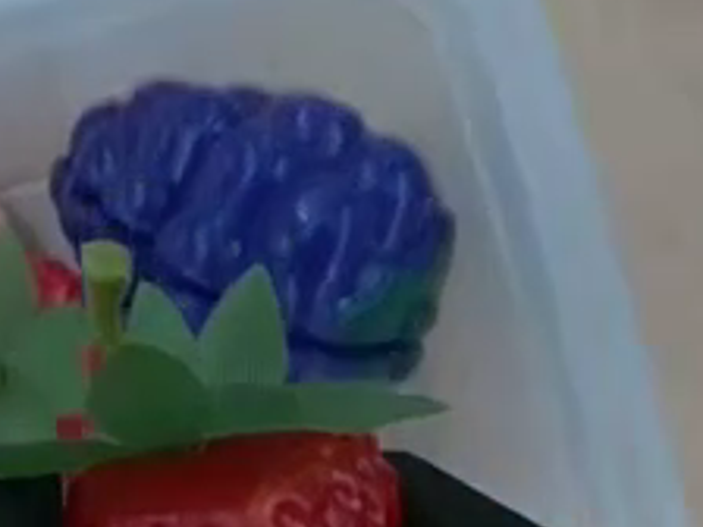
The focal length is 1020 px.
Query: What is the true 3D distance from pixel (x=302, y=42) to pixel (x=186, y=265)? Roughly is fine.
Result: 6 cm
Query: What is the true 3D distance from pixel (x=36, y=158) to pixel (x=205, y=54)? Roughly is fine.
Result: 4 cm
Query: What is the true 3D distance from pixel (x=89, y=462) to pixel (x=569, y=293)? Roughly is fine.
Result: 7 cm
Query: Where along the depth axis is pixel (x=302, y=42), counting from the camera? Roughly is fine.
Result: 18 cm
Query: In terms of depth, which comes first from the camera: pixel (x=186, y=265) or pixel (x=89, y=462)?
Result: pixel (x=89, y=462)
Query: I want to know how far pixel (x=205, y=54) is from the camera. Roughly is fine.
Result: 18 cm
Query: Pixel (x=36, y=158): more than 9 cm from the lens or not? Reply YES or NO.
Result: YES
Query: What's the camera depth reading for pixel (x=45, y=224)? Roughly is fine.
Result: 17 cm
